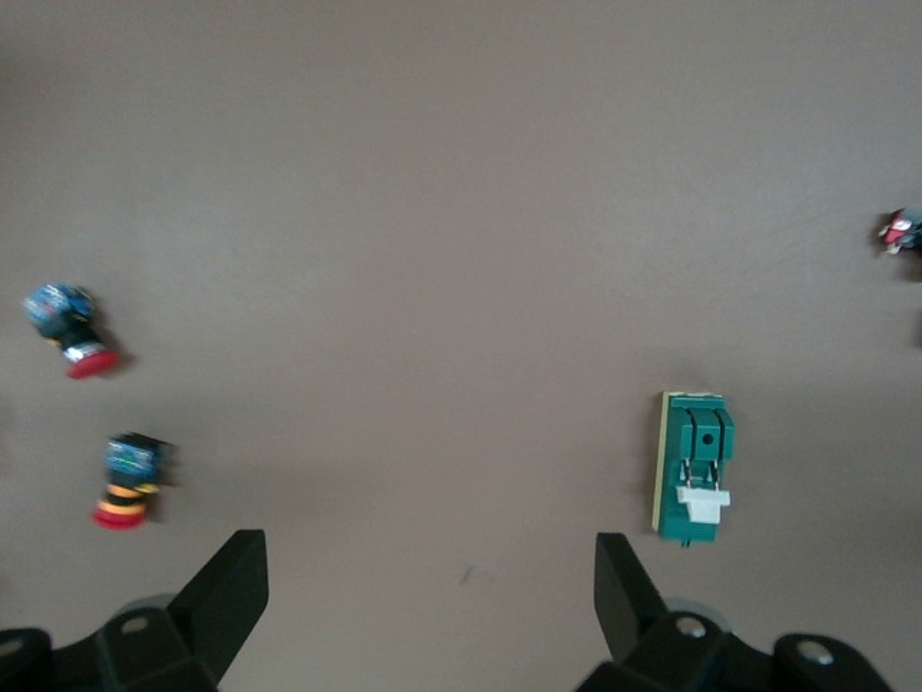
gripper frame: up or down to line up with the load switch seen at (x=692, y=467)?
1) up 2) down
2
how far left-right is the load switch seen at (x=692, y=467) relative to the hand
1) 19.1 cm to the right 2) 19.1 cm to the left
1
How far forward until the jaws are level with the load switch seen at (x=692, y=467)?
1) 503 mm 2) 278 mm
2
